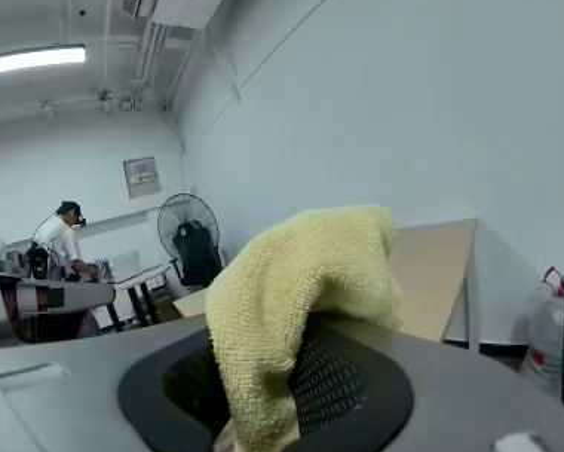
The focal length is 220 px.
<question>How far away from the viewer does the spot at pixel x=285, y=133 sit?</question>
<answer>1492mm.</answer>
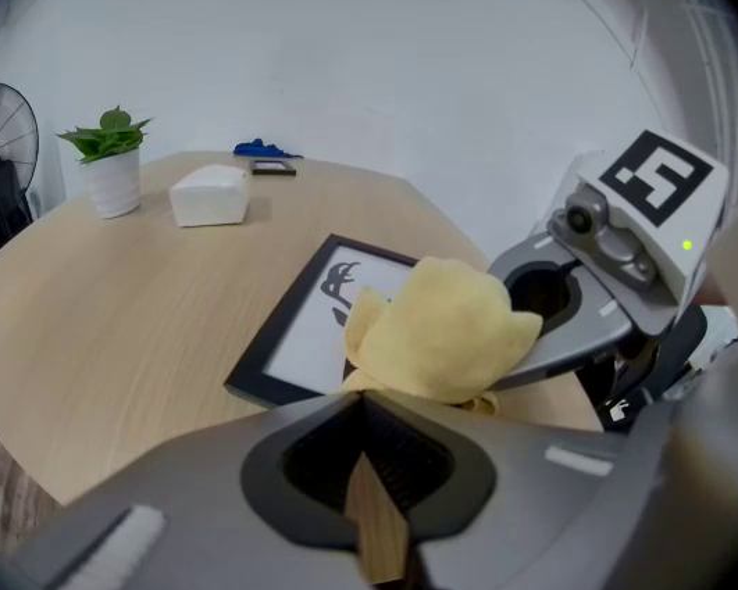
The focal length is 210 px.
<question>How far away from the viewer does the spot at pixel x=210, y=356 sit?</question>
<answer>115mm.</answer>
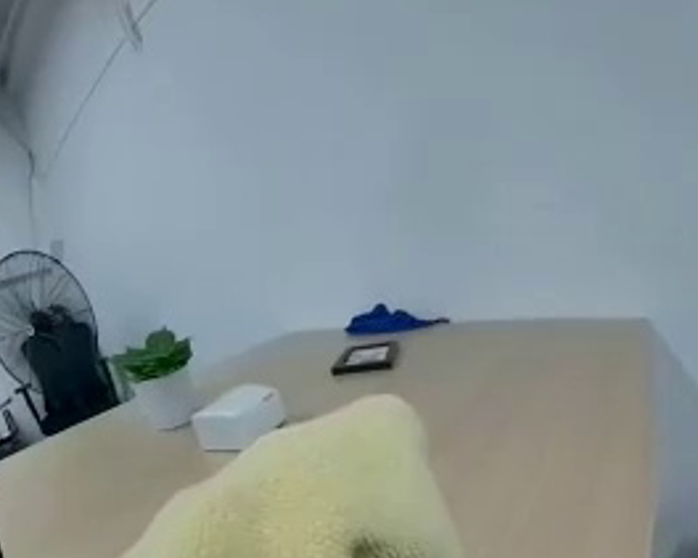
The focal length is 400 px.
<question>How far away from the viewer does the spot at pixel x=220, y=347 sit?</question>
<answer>1589mm.</answer>
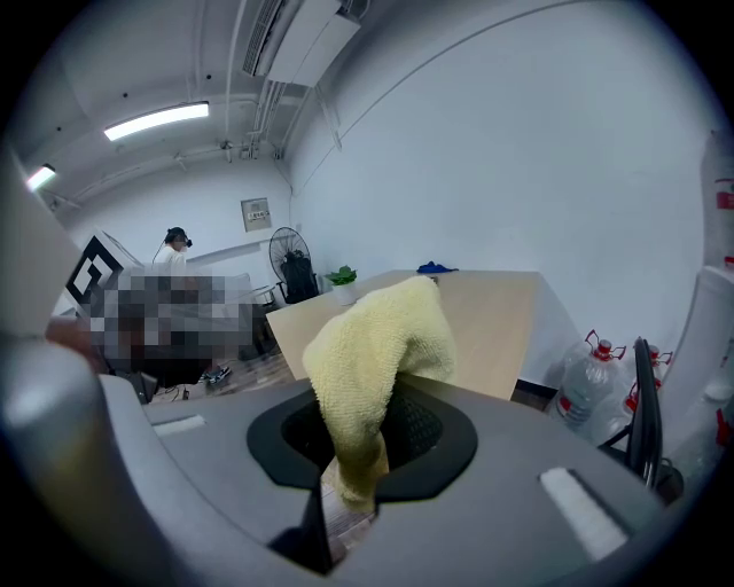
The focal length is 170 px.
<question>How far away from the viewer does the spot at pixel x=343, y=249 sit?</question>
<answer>1937mm.</answer>
